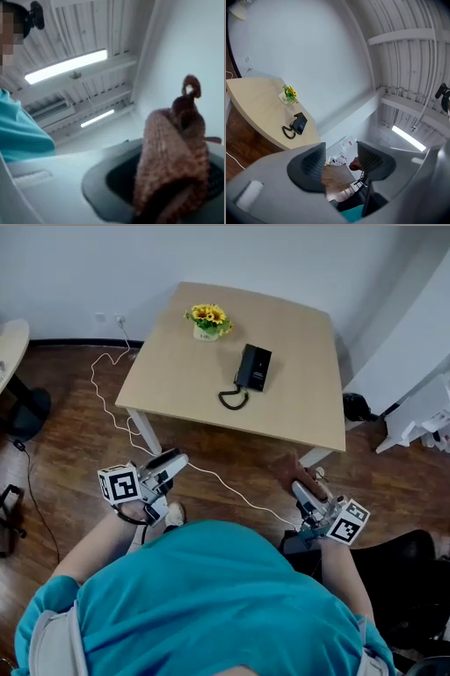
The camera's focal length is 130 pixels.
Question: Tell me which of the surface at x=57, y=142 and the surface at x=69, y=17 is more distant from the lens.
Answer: The surface at x=57, y=142 is more distant.

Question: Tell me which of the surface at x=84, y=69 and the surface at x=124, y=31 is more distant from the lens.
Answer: The surface at x=84, y=69 is more distant.

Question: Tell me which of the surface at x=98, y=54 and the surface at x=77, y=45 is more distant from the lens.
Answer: The surface at x=77, y=45 is more distant.

